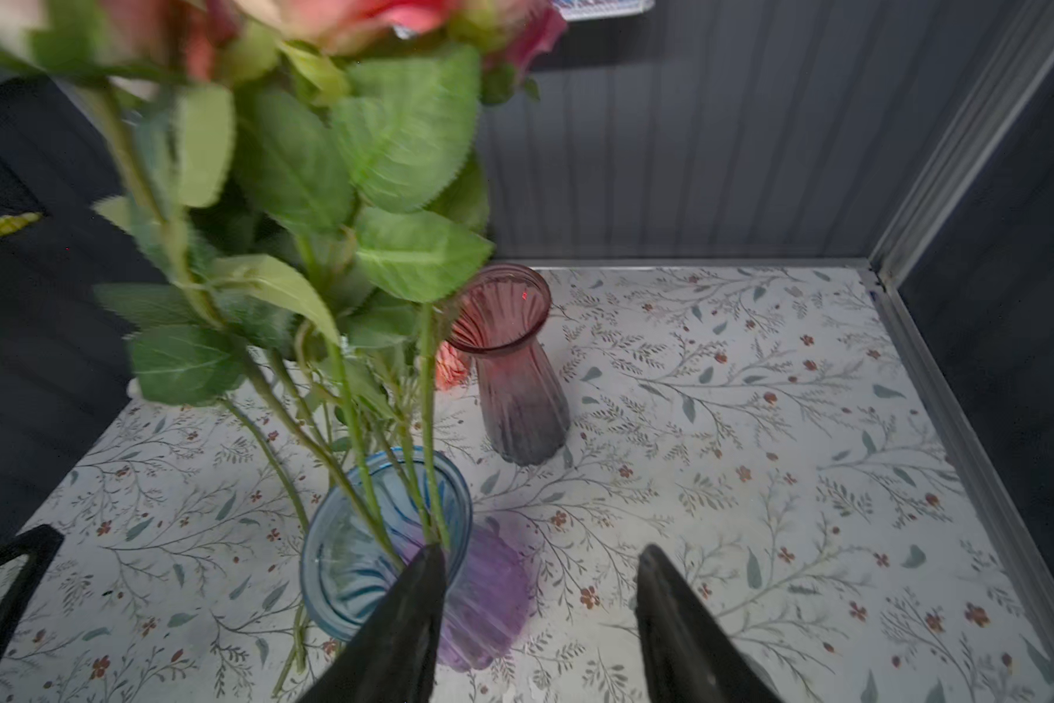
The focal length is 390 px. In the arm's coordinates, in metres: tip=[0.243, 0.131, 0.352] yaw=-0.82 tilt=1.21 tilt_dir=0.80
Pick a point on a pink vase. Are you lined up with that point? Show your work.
Pink vase: at (505, 299)
Going straight down, the gripper lands at: (592, 683)
Error right in the picture ≈ -0.049 m
Error up in the picture ≈ 0.254 m
Picture right, in the arm's axes = (cos(yaw), sin(yaw)) = (cos(-0.82), sin(-0.82)) = (0.682, -0.731)
Picture up, in the arm's axes = (-sin(yaw), cos(yaw)) = (0.731, 0.682)
Move = error right × picture right + error up × picture up = -0.049 × (0.682, -0.731) + 0.254 × (0.731, 0.682) = (0.152, 0.209) m
Goal = tip + move = (0.243, 0.131) + (0.152, 0.209) = (0.395, 0.340) m
Distance to move = √(0.152² + 0.209²) = 0.258 m
Lined up (within 0.02 m)? 0.258 ≥ 0.02, so no
